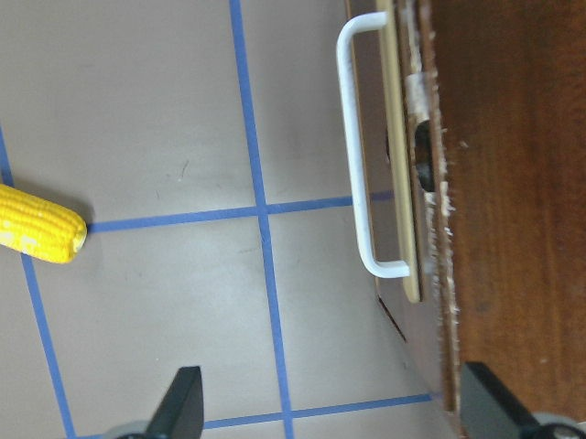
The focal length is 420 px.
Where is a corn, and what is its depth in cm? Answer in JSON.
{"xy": [41, 229], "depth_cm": 38.1}
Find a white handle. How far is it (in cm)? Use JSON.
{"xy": [375, 20], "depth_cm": 24.9}
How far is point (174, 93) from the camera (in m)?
0.408
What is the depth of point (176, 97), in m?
0.408
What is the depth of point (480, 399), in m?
0.129
